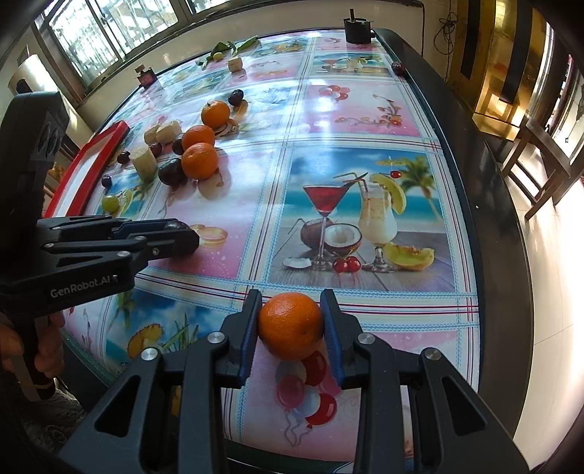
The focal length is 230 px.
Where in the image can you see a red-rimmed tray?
(91, 156)

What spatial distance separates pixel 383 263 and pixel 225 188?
0.141 m

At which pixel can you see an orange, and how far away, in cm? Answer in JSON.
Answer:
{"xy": [291, 325], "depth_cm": 9.1}

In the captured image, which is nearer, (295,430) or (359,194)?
(295,430)

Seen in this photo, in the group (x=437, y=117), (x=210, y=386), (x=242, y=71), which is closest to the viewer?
(x=210, y=386)

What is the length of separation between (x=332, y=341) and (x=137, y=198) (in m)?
0.255

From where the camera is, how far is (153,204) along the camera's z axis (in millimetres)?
205

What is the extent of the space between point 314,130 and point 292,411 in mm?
227

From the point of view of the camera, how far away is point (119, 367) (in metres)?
0.124

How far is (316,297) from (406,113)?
0.699ft

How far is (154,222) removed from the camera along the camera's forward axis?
14.8cm

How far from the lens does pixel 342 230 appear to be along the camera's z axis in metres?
0.148

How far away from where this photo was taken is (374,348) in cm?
6.8

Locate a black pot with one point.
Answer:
(359,27)

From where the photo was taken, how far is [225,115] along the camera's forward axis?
0.742ft

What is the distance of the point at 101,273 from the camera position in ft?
0.233

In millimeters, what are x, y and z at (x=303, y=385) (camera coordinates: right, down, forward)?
(7, 80, 105)

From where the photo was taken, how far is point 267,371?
0.112m

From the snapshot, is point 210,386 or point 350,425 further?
point 350,425

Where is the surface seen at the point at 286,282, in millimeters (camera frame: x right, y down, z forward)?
(-2, 26, 138)
